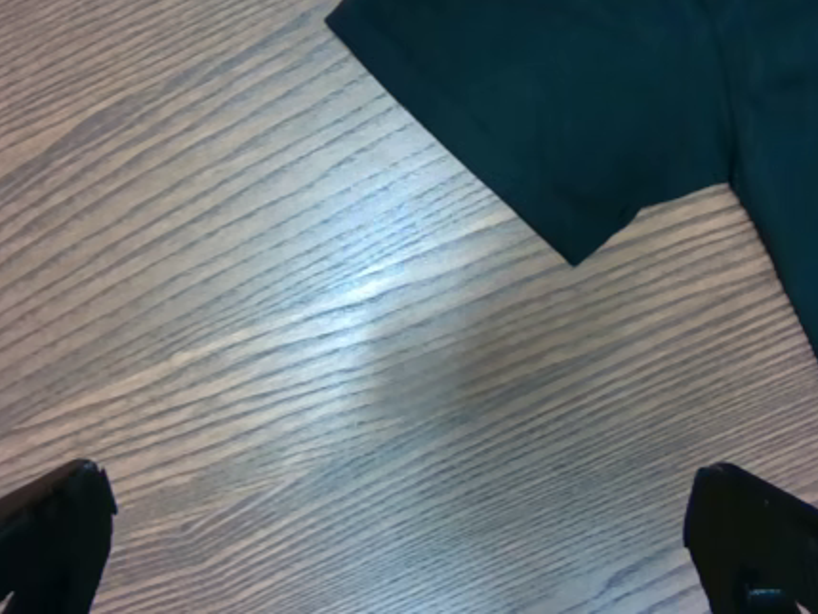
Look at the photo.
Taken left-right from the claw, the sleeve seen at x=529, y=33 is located 5.6 centimetres right.
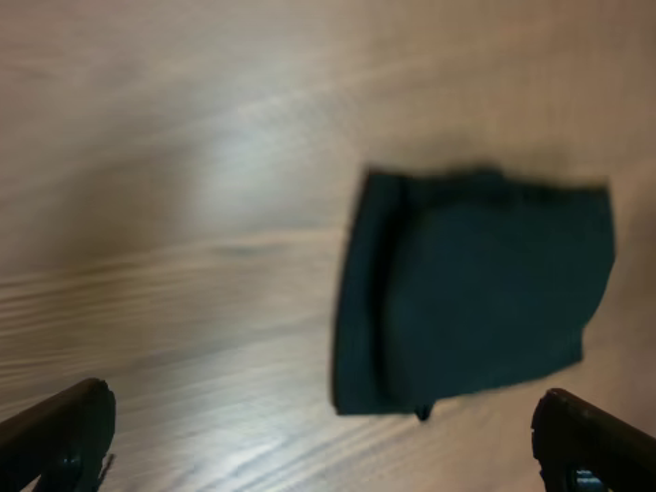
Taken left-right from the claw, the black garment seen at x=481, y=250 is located 11.6 centimetres right.
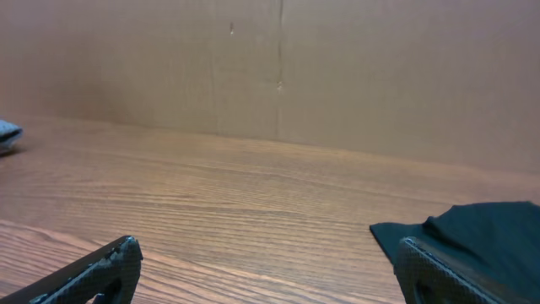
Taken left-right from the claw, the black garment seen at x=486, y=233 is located 29.2 centimetres right.
